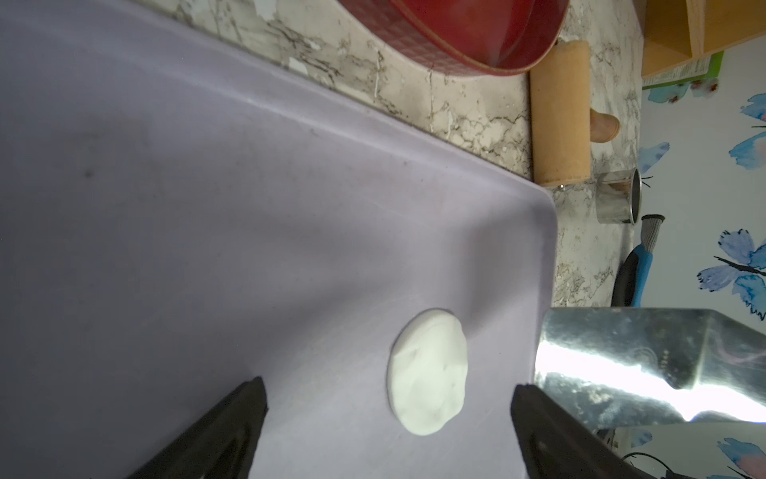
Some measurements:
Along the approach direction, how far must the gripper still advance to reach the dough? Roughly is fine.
Only counting the approach direction, the dough is forward of the fingertip plane by 5 cm.

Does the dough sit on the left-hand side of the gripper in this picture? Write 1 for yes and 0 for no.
0

